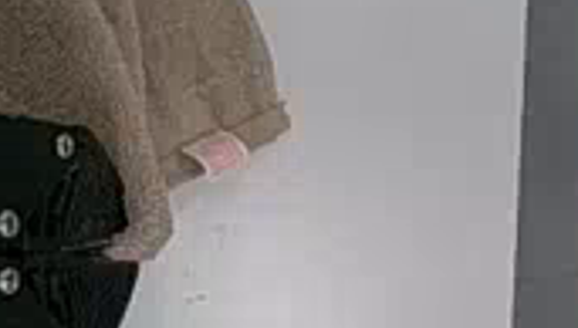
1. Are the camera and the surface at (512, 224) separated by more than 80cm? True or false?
False
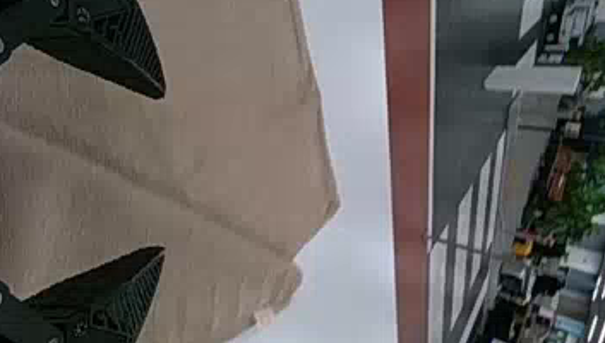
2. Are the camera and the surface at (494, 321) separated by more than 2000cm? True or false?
False
